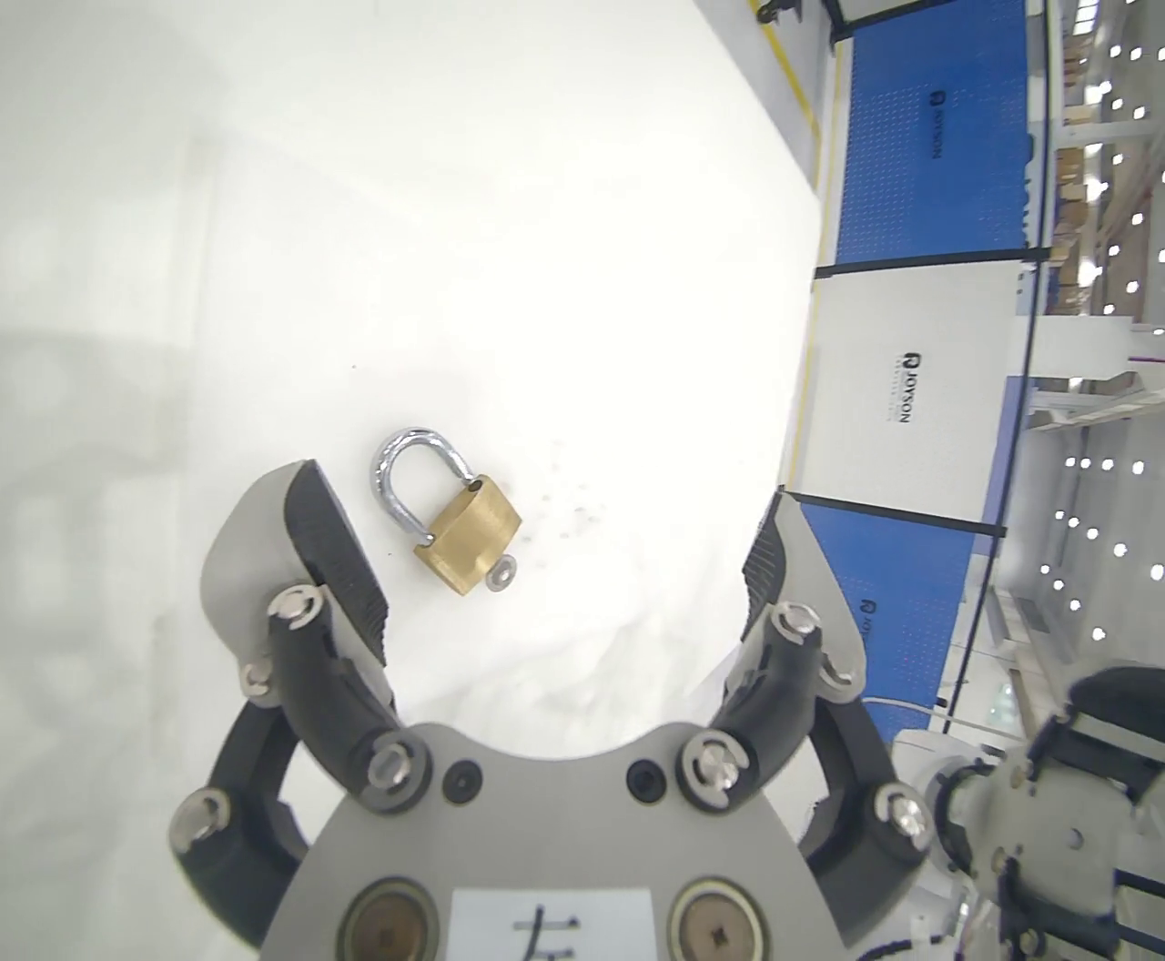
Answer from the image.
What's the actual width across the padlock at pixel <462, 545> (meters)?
~0.04 m
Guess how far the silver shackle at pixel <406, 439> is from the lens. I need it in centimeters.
~17 cm
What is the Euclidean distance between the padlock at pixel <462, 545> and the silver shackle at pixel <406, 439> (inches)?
~2 in
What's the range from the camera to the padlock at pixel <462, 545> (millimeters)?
~186 mm
